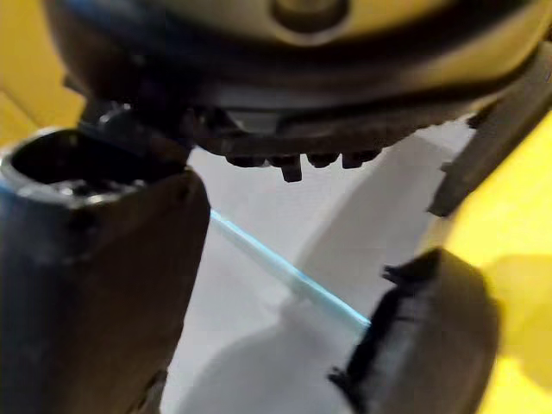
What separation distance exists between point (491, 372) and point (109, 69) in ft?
0.616

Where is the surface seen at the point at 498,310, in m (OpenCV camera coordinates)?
(0.126, 0.058, 0.151)

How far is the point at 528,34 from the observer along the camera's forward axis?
0.121 feet

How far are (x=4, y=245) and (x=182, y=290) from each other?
0.132 feet

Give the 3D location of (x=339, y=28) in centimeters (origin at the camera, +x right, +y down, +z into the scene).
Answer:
(0.8, -2.6, 3.7)

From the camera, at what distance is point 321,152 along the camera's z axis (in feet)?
0.202

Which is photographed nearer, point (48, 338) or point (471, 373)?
point (48, 338)

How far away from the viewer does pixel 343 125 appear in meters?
0.049

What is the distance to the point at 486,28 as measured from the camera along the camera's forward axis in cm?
3.6

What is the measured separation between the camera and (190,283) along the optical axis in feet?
0.244

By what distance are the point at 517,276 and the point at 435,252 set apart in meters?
0.059

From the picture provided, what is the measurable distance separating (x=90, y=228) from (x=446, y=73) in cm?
6.0

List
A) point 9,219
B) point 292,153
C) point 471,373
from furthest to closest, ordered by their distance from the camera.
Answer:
1. point 471,373
2. point 292,153
3. point 9,219

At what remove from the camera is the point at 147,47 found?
0.132ft

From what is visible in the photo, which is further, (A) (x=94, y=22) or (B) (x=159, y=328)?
(B) (x=159, y=328)

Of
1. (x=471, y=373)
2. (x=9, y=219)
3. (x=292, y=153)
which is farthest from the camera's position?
(x=471, y=373)

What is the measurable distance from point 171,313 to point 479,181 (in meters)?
0.436

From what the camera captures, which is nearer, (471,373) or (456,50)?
(456,50)

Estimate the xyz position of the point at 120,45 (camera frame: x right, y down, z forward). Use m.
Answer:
(-0.026, -0.026, 0.041)

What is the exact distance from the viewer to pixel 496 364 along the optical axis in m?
0.128

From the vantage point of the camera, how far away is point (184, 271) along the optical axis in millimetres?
67

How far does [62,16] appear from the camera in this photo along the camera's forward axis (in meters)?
0.041

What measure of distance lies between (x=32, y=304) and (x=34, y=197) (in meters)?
0.017
